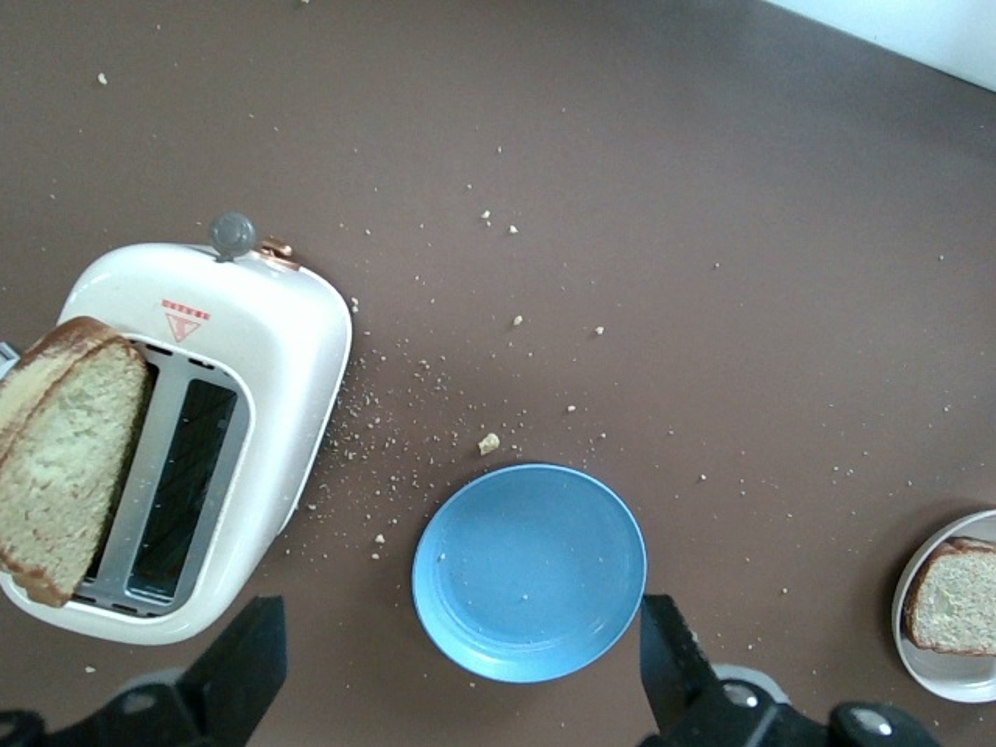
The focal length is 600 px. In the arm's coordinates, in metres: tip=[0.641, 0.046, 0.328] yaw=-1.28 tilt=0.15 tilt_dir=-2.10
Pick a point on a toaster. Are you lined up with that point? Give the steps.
Toaster: at (243, 335)
Spot straight below the gripper: (448, 377)
Error right in the picture ≈ -0.106 m
Error up in the picture ≈ 0.057 m
Picture right, in the arm's axes = (cos(yaw), sin(yaw)) = (cos(-1.28), sin(-1.28)) = (0.287, -0.958)
Picture up, in the arm's axes = (-sin(yaw), cos(yaw)) = (0.958, 0.287)
Move = error right × picture right + error up × picture up = -0.106 × (0.287, -0.958) + 0.057 × (0.958, 0.287) = (0.024, 0.118) m
Target = tip + move = (0.641, 0.046) + (0.024, 0.118) = (0.665, 0.164) m
Length of the move = √(0.024² + 0.118²) = 0.120 m
Lined up (within 0.02 m)? 0.120 ≥ 0.02, so no
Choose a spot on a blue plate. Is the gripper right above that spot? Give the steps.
Blue plate: at (531, 561)
Spot straight below the gripper: (448, 377)
Error right in the picture ≈ 0.065 m
Error up in the picture ≈ -0.163 m
Picture right, in the arm's axes = (cos(yaw), sin(yaw)) = (cos(-1.28), sin(-1.28)) = (0.287, -0.958)
Picture up, in the arm's axes = (-sin(yaw), cos(yaw)) = (0.958, 0.287)
Move = error right × picture right + error up × picture up = 0.065 × (0.287, -0.958) + (-0.163) × (0.958, 0.287) = (-0.137, -0.109) m
Target = tip + move = (0.641, 0.046) + (-0.137, -0.109) = (0.504, -0.063) m
Length of the move = √((-0.137)² + (-0.109)²) = 0.175 m
Lined up (within 0.02 m)? 0.175 ≥ 0.02, so no
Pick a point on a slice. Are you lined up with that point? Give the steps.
Slice: at (73, 397)
Spot straight below the gripper: (448, 377)
Error right in the picture ≈ -0.163 m
Error up in the picture ≈ 0.038 m (as if seen from straight overhead; perspective puts the point's pixel below the landing spot)
Picture right, in the arm's axes = (cos(yaw), sin(yaw)) = (cos(-1.28), sin(-1.28)) = (0.287, -0.958)
Picture up, in the arm's axes = (-sin(yaw), cos(yaw)) = (0.958, 0.287)
Move = error right × picture right + error up × picture up = -0.163 × (0.287, -0.958) + 0.038 × (0.958, 0.287) = (-0.010, 0.167) m
Target = tip + move = (0.641, 0.046) + (-0.010, 0.167) = (0.631, 0.213) m
Length of the move = √((-0.010)² + 0.167²) = 0.167 m
Lined up (within 0.02 m)? 0.167 ≥ 0.02, so no
